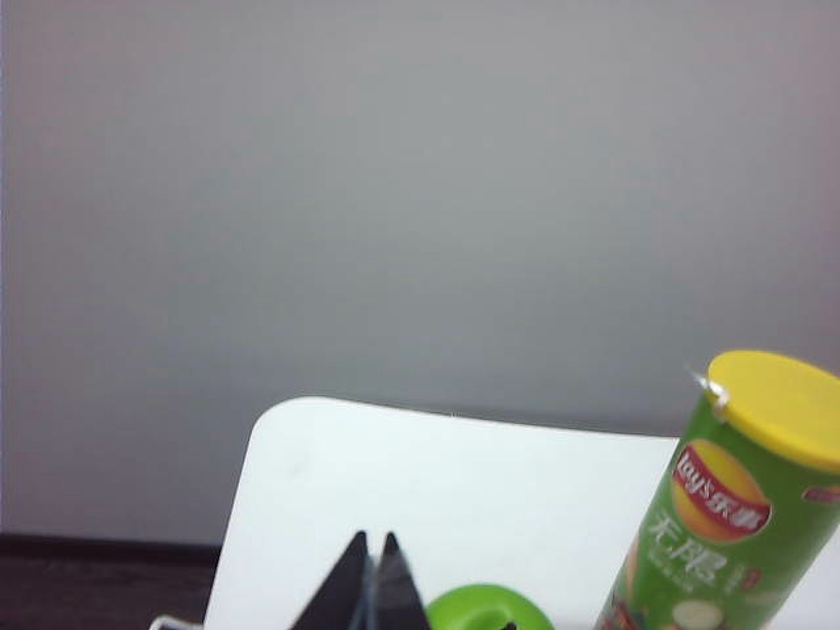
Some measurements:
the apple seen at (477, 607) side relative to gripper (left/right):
right
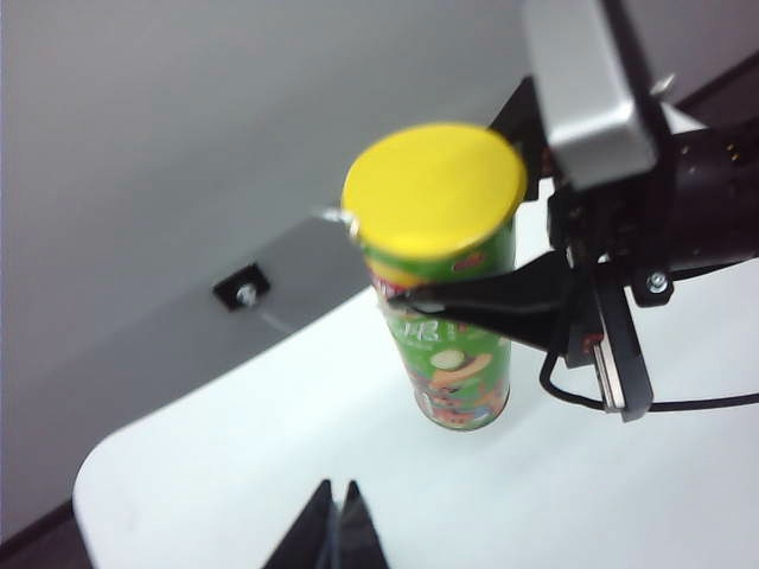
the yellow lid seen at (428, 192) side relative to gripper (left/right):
right
